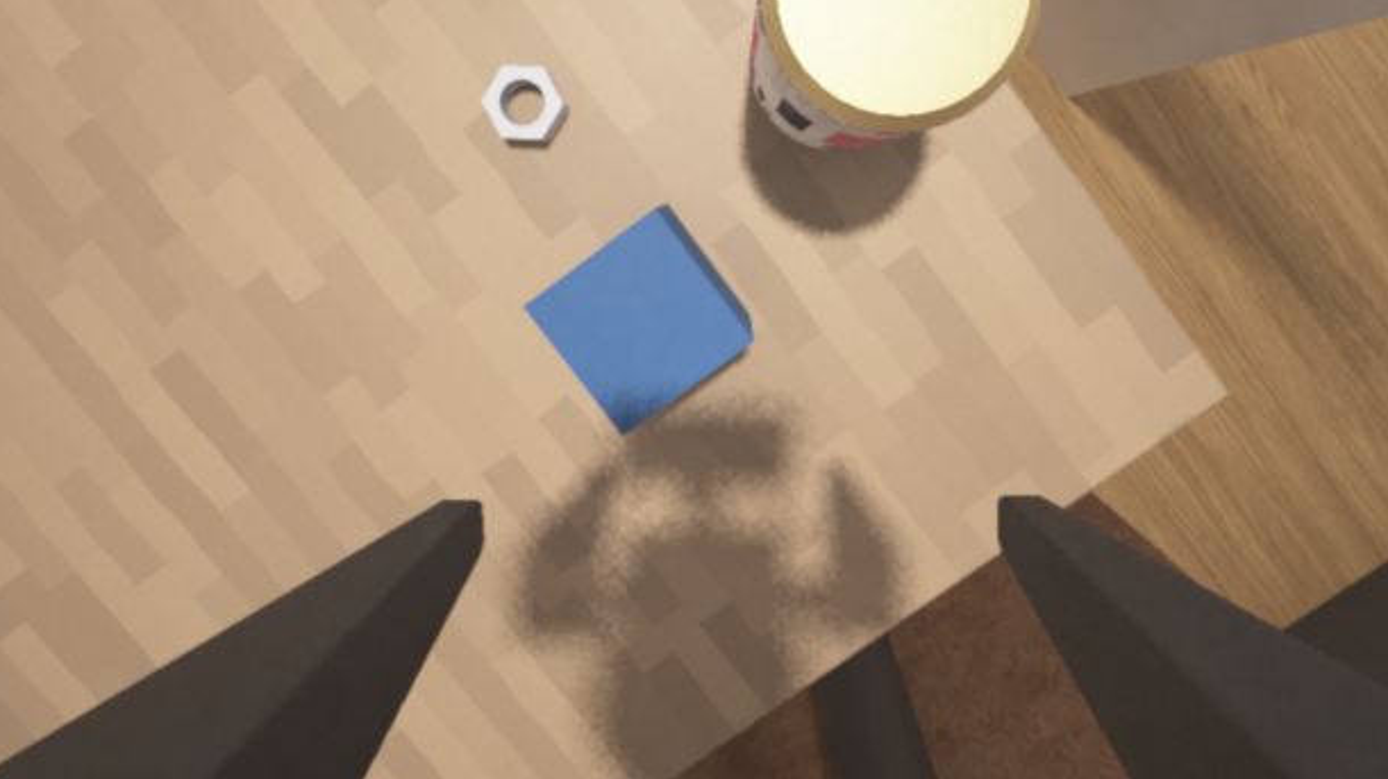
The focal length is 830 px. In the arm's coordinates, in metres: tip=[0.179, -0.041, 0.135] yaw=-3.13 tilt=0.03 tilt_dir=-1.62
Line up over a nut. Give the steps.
Nut: pixel (503, 96)
Where the gripper would land: (735, 335)
Gap right in the picture ≈ -0.084 m
Gap up in the picture ≈ 0.083 m
Picture right, in the arm's axes = (cos(yaw), sin(yaw)) = (cos(-3.13), sin(-3.13)) = (-1.000, -0.012)
Picture up, in the arm's axes = (-sin(yaw), cos(yaw)) = (0.012, -1.000)
Move = gap right × picture right + gap up × picture up = -0.084 × (-1.000, -0.012) + 0.083 × (0.012, -1.000) = (0.085, -0.082) m
Goal = tip + move = (0.179, -0.041) + (0.085, -0.082) = (0.264, -0.123) m
Length of the move = √(0.085² + (-0.082)²) = 0.118 m
Lined up before the move (within 0.02 m)? 0.118 ≥ 0.02, so no
